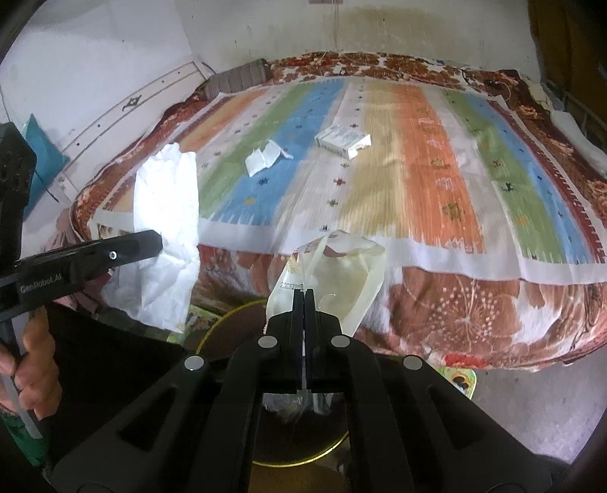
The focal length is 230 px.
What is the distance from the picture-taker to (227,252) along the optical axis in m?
0.347

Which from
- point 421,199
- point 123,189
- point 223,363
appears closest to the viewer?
point 223,363

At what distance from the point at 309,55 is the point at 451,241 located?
1.279 meters

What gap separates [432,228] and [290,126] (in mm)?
459

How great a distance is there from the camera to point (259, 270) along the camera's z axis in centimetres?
32.9

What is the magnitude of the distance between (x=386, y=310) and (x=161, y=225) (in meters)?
0.269

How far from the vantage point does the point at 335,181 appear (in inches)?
15.21

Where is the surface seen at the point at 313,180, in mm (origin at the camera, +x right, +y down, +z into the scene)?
(21, -104, 398)

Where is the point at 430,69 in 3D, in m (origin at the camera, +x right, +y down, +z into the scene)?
(0.599, -0.789, 0.737)

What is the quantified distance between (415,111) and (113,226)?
0.894 meters

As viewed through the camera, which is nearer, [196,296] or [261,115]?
[196,296]

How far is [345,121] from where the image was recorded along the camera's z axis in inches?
21.33

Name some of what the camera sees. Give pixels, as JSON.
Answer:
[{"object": "round yellow-rimmed bin", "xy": [304, 451]}, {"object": "clear plastic wrapper", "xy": [334, 273]}]

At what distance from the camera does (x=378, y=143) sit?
45.1 cm

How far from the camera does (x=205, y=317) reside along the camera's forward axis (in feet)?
2.028

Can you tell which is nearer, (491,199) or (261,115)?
(491,199)

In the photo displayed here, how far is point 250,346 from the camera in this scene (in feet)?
0.248

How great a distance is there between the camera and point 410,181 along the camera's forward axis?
362mm
